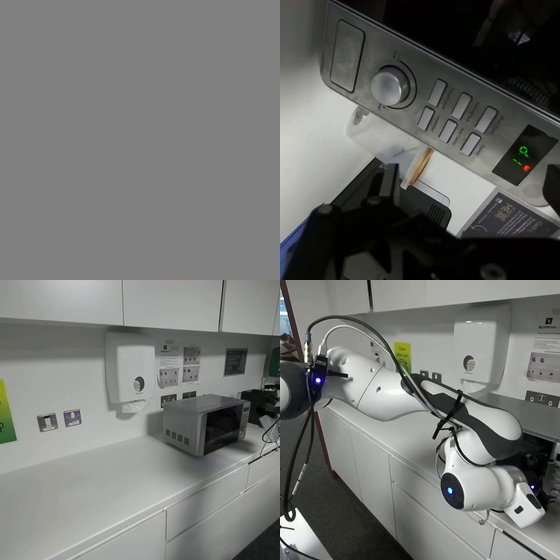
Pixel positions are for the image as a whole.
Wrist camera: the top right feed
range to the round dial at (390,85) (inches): 9.0
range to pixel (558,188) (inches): 5.9
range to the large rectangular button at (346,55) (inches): 9.6
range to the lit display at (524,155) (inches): 8.6
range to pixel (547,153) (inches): 8.2
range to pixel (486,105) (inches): 8.4
